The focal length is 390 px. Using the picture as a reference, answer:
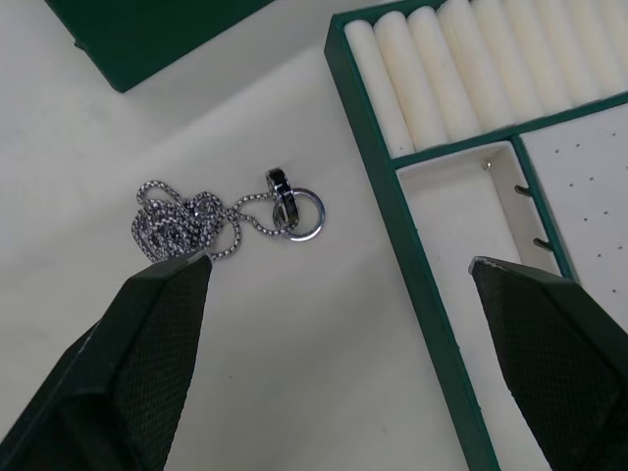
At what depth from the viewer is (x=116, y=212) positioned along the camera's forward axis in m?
0.15

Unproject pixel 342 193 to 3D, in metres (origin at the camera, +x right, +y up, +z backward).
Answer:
(0.012, 0.018, -0.164)

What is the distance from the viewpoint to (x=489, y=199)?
0.556 feet

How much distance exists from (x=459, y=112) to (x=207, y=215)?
4.35 inches

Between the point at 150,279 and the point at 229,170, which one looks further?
the point at 229,170

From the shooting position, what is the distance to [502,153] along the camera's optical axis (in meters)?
0.16

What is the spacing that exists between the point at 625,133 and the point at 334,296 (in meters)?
0.14

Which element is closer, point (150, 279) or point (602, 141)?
point (150, 279)

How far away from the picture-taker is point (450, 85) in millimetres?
159

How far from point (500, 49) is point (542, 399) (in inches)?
5.91

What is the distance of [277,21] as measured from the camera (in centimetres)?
17.2

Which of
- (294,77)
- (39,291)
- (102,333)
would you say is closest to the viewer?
(102,333)

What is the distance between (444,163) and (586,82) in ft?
0.25

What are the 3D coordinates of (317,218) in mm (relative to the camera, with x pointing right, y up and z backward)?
(2, 7, -160)

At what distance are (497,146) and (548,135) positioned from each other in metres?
0.02

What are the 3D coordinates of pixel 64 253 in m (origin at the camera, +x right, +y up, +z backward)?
(-0.098, -0.007, -0.149)

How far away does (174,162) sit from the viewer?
159mm

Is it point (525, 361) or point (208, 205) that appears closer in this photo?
point (525, 361)

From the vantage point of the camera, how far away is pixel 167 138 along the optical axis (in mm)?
160

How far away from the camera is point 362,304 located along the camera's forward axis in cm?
15.5

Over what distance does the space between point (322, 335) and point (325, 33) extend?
13.5 cm

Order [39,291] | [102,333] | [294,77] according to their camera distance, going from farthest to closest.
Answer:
1. [294,77]
2. [39,291]
3. [102,333]

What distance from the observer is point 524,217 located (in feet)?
0.52
